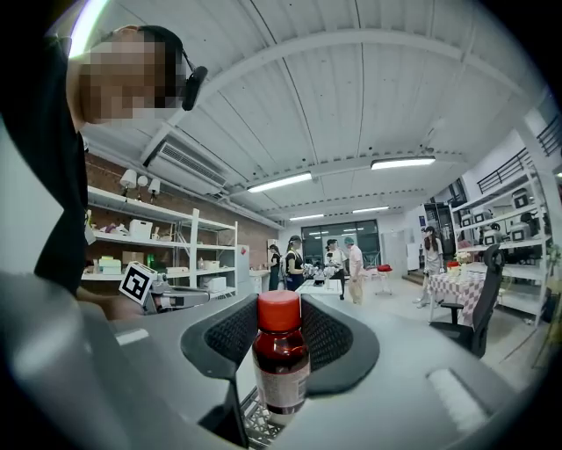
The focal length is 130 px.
Depth to the point at (171, 170), please. Use feet.
Answer:
About 5.6 ft.
please estimate depth for the point at (366, 263)
Use feet.
Answer:
15.3 ft, roughly.
How far does the point at (273, 223) sit from the point at (264, 244)? Use feet.
Answer:
Somewhere around 3.1 ft.
Estimate the distance from the camera to the point at (273, 223). Use feet.
Answer:
16.4 ft, roughly.
Give me the direct distance from the point at (176, 209) to the point at (366, 263). Use feet.
Answer:
They're about 20.5 ft apart.
